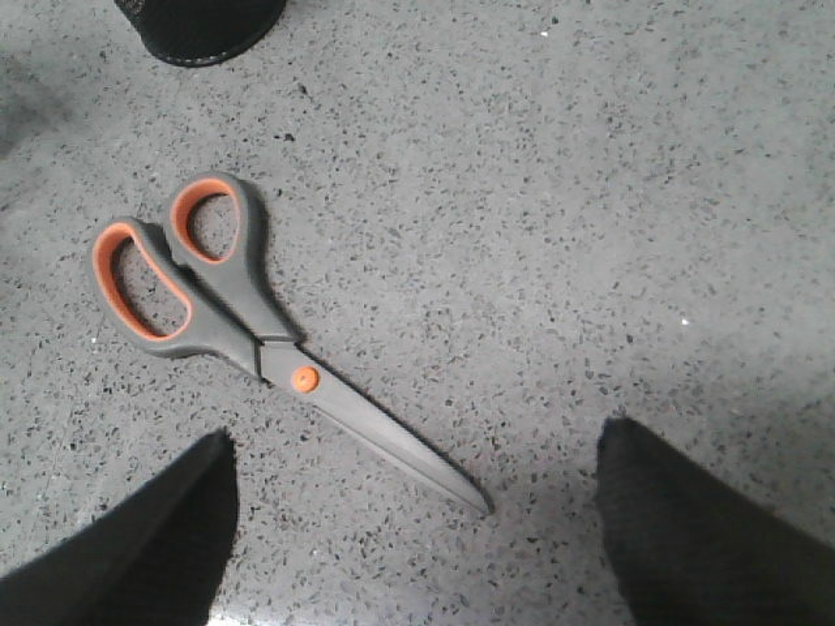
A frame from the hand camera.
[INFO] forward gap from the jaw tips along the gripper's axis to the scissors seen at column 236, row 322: 13.7 cm
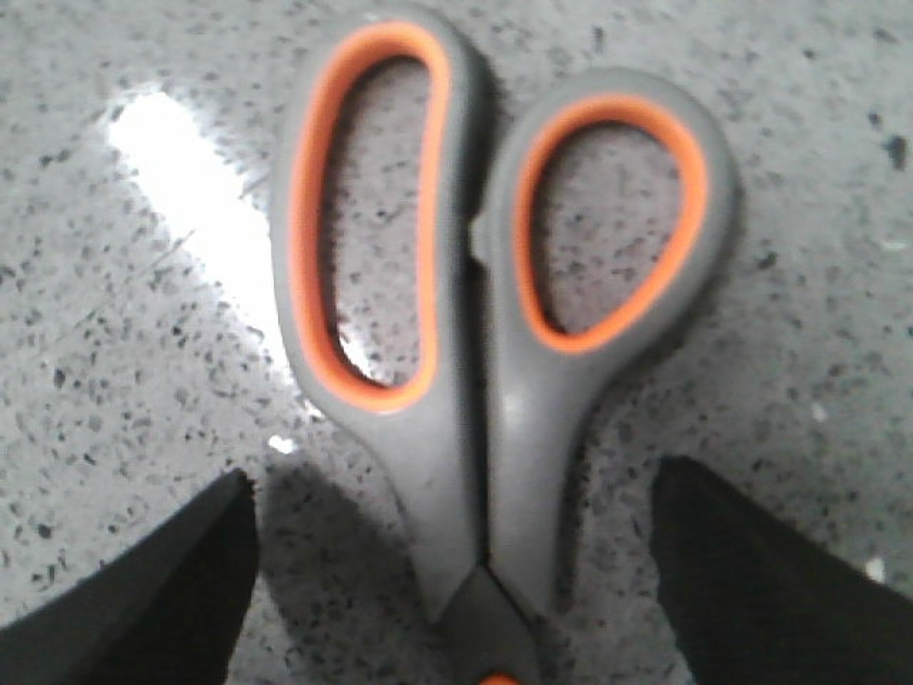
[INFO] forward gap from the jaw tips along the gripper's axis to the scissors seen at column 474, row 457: 0.6 cm
